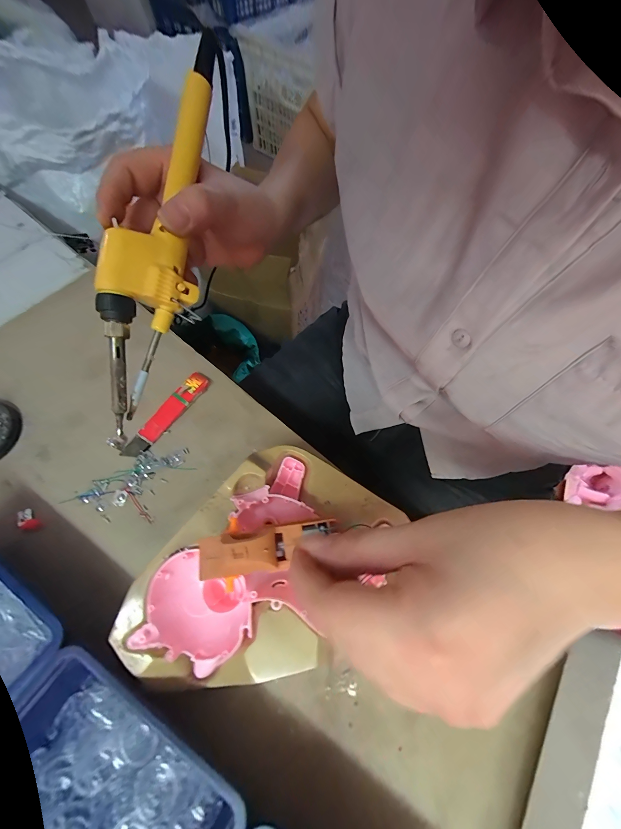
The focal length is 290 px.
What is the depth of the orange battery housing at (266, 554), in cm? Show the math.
Opposite edges: (198, 547), (332, 528)
Physical span ≈ 8.3 cm
Span in pixels = sqrt((332 - 198)^2 + (547 - 528)^2) = 135 px
Distance from the camera = focal length * physical span / span in pixels = 290 * 8.3 / 135 = 17.8 cm
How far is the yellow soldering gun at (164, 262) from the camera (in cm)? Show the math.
Opposite edges: (207, 29), (118, 447)
Physical span ≈ 24.8 cm
Span in pixels = sqrt((207 - 118)^2 + (447 - 29)^2) = 427 px
Distance from the camera = focal length * physical span / span in pixels = 290 * 24.8 / 427 = 16.8 cm
